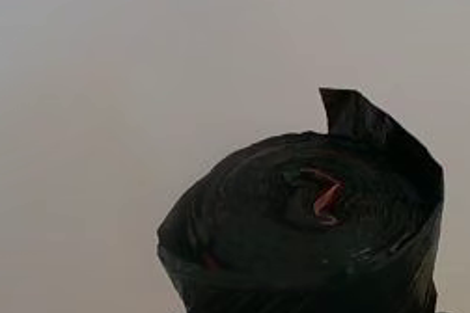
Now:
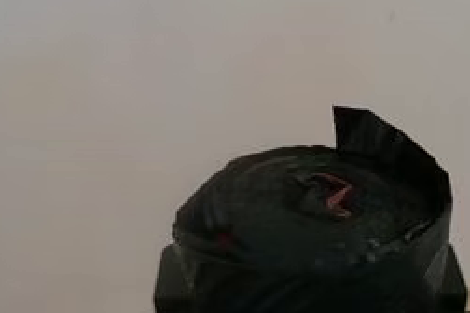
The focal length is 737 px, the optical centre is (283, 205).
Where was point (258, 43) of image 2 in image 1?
[419, 77]
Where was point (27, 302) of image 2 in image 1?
out of view
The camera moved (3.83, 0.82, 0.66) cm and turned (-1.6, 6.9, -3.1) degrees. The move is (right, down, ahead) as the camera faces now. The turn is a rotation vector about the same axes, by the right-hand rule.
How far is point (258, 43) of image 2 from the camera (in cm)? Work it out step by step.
Match in image 1: (419, 77)
Lens distortion: small
Corrected for the turn = (419, 77) rotated by (1.6, -6.9, 3.1) degrees = (336, 63)
Disparity in x = 336 - 258 = 78 px
Pixels from centre = 336 - 283 = 53 px
Depth = (focal length * move right - pixels from centre * move ahead) / disparity = (737 * 3.83 - 53 * 0.66) / 78 = (2822.71 - 34.98) / 78 = 2787.73 / 78 = 35.7 cm
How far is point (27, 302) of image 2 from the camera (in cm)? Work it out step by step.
Match in image 1: out of view, so can't triangulate
Depth ~ 33.8 cm
